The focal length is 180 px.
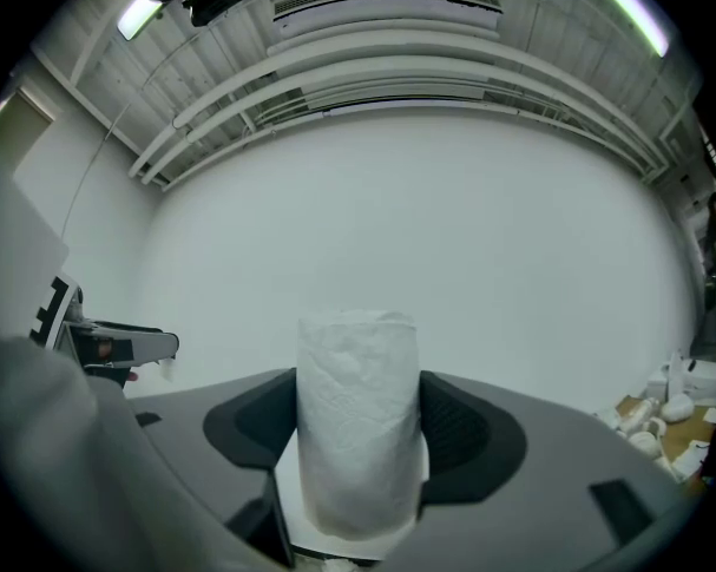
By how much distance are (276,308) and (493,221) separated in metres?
0.984

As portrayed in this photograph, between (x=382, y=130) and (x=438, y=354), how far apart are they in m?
1.218

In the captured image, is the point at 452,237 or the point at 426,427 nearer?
the point at 426,427

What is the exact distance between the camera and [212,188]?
1.020m

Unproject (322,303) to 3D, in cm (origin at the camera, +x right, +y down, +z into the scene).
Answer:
(-13.1, 6.6, 65.2)

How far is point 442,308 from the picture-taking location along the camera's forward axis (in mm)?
585

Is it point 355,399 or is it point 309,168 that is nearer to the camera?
point 355,399

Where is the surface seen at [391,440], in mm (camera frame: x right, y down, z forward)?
(15, 69, 65)

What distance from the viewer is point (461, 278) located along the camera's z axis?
1.964 ft

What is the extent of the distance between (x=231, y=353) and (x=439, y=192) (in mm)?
1160

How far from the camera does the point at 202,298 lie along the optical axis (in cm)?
76.4

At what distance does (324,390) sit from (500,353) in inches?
27.90

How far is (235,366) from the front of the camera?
2.090ft

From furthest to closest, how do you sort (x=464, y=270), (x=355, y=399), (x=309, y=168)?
(x=309, y=168) → (x=464, y=270) → (x=355, y=399)

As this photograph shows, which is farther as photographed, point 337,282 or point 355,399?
point 337,282

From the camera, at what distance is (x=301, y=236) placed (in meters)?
0.751

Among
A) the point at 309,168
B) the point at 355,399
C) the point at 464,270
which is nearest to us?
the point at 355,399

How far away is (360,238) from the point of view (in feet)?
2.304

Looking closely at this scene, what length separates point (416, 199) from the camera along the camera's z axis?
0.710 metres

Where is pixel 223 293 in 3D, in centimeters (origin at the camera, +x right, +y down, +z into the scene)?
(-65.3, 3.7, 74.6)

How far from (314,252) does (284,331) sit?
0.338 metres

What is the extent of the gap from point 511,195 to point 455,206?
1.107 feet

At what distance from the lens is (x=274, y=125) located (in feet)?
3.017
